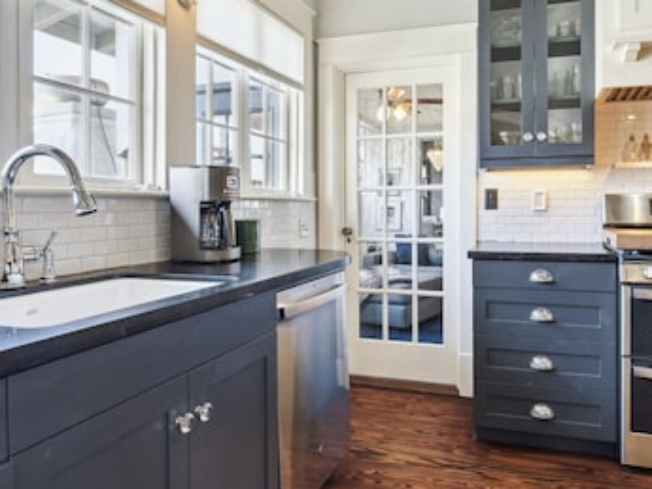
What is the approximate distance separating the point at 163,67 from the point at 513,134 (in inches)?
70.0

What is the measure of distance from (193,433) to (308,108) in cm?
249

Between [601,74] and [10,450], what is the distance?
257cm

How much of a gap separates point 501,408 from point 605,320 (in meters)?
0.66

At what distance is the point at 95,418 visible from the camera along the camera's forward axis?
1.11m

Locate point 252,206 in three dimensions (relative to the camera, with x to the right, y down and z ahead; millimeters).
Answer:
(-378, -210, 2919)

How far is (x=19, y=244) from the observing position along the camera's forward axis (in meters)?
1.60

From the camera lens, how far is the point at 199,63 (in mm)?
2607

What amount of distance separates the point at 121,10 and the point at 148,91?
1.03ft

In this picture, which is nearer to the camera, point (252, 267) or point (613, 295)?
point (252, 267)

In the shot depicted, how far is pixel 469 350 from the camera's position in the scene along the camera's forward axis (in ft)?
10.8

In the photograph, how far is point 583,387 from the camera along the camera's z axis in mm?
2450

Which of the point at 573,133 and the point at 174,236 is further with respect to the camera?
the point at 573,133

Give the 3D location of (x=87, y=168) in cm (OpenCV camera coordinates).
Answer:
(-84, -28, 202)

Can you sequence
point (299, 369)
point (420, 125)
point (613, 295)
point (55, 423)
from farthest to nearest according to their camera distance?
point (420, 125) > point (613, 295) > point (299, 369) > point (55, 423)

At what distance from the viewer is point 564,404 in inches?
97.8

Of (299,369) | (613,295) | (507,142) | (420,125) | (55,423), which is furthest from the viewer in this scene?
(420,125)

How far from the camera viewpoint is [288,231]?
3272 millimetres

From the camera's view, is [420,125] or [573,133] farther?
[420,125]

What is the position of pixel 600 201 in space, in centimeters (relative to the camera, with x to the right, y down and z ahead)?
(155, -25, 288)

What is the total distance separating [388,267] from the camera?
3.51m

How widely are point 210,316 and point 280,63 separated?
7.17 ft

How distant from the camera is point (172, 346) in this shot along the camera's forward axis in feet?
4.27
